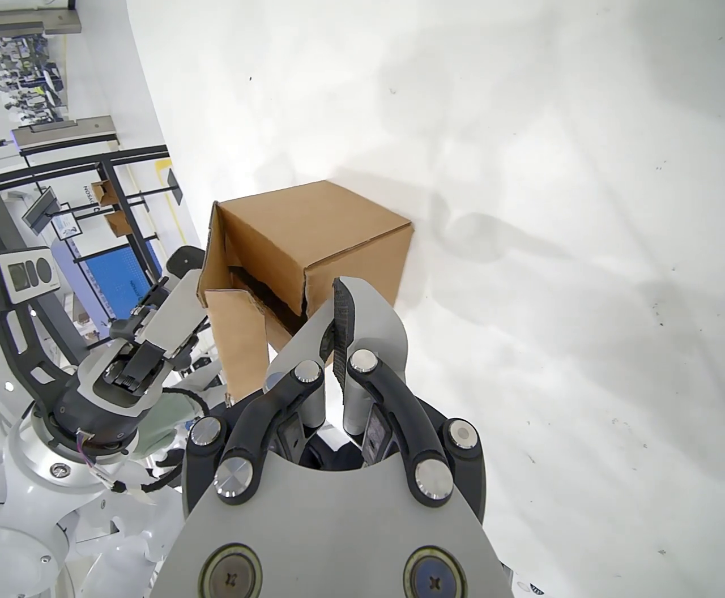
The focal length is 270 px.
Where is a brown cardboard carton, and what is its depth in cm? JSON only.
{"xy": [278, 250], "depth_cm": 13.2}
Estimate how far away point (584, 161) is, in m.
0.094
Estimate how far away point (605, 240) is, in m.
0.099
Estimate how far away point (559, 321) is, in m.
0.123
